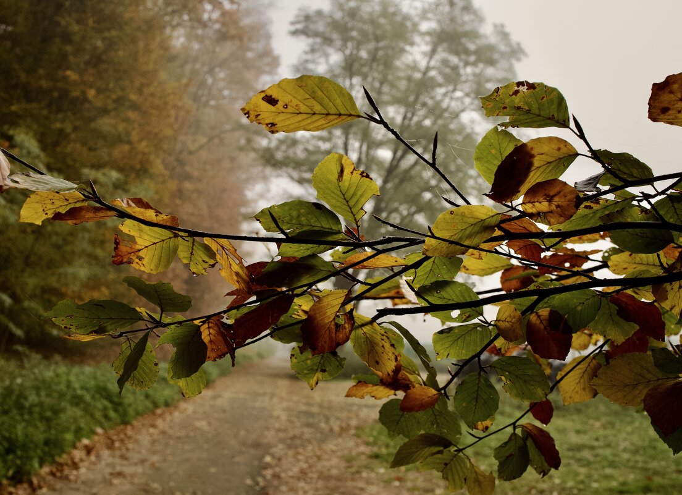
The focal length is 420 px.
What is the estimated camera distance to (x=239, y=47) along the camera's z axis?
1204 centimetres

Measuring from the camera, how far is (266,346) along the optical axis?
982 inches

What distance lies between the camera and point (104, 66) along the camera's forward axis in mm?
6789

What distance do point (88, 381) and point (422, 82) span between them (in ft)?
35.9

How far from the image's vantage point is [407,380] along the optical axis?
1.70ft

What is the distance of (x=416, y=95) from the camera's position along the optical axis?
39.5ft

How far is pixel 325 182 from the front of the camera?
36 centimetres

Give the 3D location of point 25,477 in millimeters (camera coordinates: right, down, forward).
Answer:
(-2410, 1753, 3166)

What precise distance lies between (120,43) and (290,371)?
34.6 ft

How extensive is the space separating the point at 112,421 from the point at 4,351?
296cm

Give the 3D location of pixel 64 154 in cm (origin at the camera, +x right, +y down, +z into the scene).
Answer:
(-407, -136, 611)

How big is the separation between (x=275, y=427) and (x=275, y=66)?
47.4 ft

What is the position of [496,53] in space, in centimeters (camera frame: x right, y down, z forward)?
(438, -545, 1166)

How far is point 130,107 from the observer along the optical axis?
7.21 m

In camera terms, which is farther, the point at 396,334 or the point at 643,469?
the point at 643,469

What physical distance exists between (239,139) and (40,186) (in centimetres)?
1601

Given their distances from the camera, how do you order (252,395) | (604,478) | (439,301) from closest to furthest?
(439,301) → (604,478) → (252,395)

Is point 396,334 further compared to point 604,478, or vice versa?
point 604,478

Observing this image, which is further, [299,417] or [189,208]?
[189,208]

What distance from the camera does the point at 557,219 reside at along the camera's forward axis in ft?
1.13

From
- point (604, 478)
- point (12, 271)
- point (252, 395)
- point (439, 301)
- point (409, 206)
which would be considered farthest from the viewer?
point (409, 206)

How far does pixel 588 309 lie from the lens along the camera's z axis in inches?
16.7

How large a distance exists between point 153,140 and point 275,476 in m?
6.00
